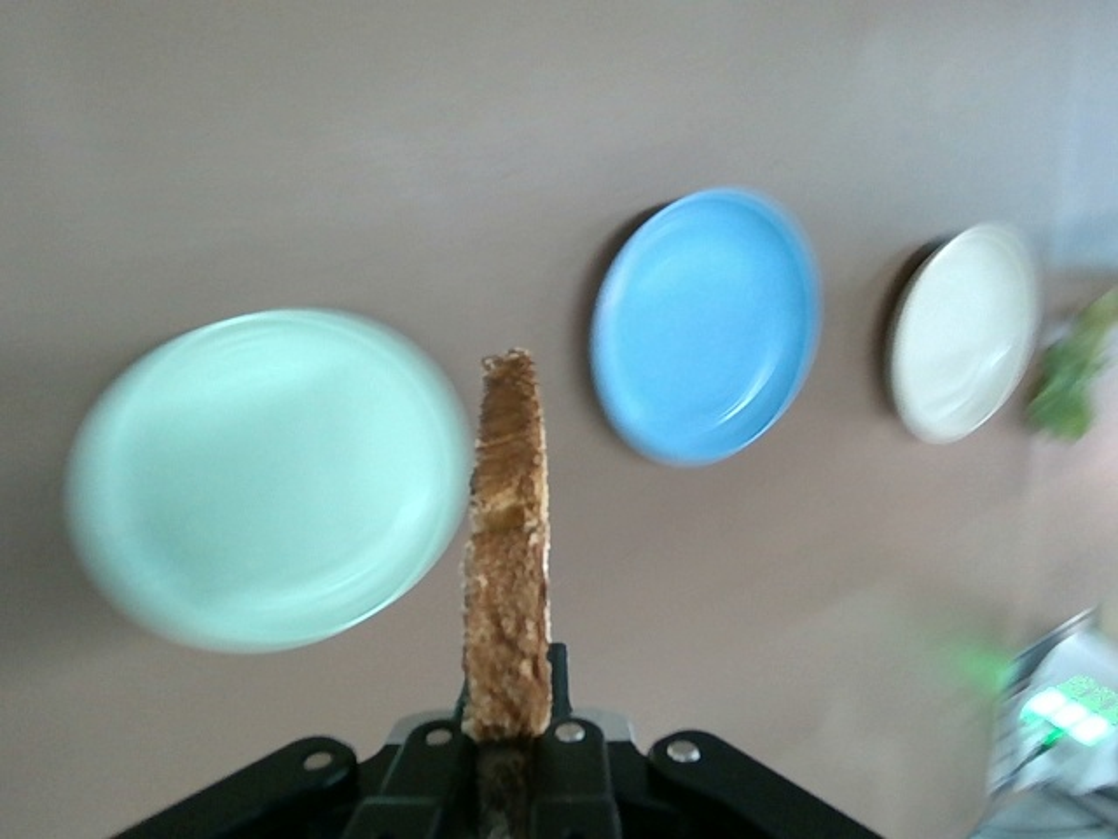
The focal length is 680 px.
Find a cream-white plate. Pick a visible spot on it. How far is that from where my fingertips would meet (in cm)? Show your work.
Where the fingertips would meet: pixel (522, 682), depth ≈ 16.4 cm
Cream-white plate: pixel (968, 313), depth ≈ 66.6 cm
Forward = object depth - fingertip depth = 66.6 - 16.4 = 50.2 cm
Right of the fingertips ≈ 41.1 cm
Down from the fingertips ≈ -17.4 cm
Straight-line distance = sqrt(forward^2 + right^2 + down^2) = sqrt(50.2^2 + 41.1^2 + (-17.4)^2) = 67.2 cm
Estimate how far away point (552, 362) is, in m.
0.475
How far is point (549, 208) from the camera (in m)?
0.448
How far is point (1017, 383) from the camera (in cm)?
74.2
